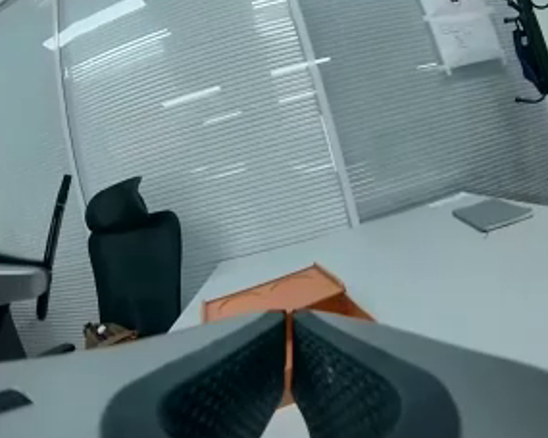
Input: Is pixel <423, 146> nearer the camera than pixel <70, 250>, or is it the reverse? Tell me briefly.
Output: Pixel <423, 146>.
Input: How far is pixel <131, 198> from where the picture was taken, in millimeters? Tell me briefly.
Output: 923 millimetres from the camera.
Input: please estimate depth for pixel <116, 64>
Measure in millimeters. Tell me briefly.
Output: The camera is 1061 millimetres from pixel <116, 64>.
